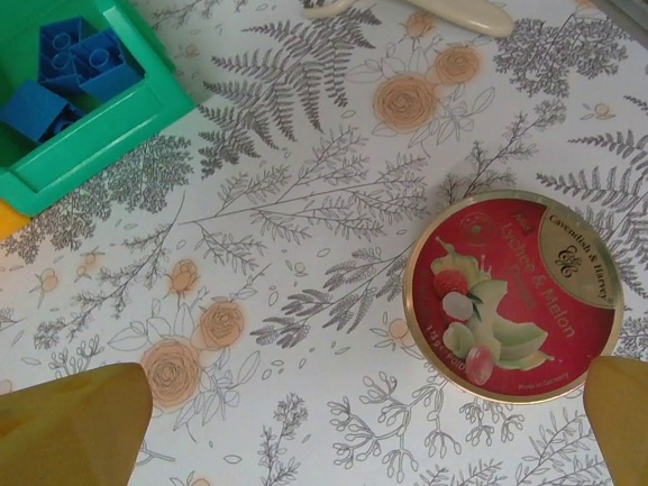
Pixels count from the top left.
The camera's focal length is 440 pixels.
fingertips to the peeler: 0.25 metres
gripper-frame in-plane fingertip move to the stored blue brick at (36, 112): left 0.20 metres, up 0.02 metres
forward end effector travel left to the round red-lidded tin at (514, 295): 0.10 metres
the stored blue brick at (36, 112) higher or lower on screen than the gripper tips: higher
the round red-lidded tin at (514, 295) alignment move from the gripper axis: right 0.07 metres, down 0.05 metres
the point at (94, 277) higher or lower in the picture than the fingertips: higher
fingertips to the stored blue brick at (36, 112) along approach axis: 0.21 metres
